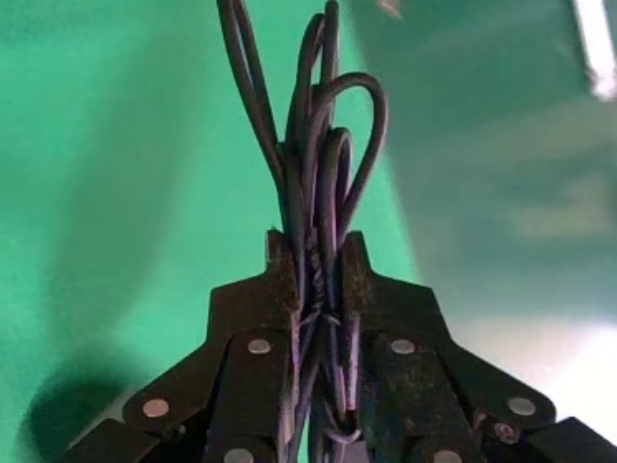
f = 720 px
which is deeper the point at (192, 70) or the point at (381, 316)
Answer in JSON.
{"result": "point at (192, 70)"}

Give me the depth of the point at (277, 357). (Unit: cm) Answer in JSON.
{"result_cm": 10.9}

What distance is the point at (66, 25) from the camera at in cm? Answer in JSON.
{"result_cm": 35.1}

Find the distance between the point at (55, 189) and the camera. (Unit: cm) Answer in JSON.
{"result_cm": 34.5}

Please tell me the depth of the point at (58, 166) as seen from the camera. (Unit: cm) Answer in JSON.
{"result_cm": 34.6}

